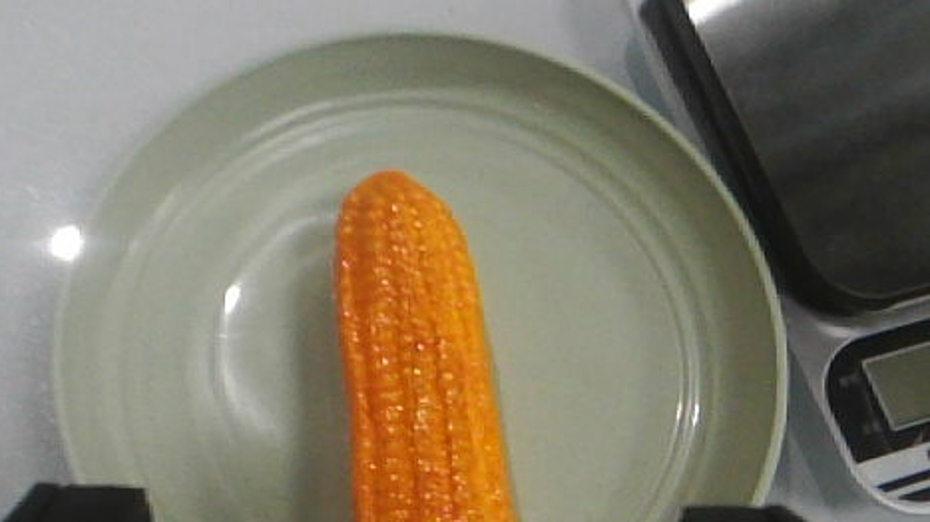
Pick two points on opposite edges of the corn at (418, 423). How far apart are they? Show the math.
Real size ≈ 3.7 cm
Edge pixels: (351, 429), (498, 417)
Apparent size = √((498 − 351)² + (429 − 417)²) = 147 px
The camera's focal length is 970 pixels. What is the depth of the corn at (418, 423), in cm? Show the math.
Depth = focal length × real size ÷ apparent size = 970 × 3.7 ÷ 147 = 24.4 cm
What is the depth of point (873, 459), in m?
0.267
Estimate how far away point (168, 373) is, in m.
0.275
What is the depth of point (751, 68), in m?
0.296
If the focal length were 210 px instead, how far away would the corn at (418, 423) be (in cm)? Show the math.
Depth = focal length × real size ÷ apparent size = 210 × 3.7 ÷ 147 = 5.3 cm
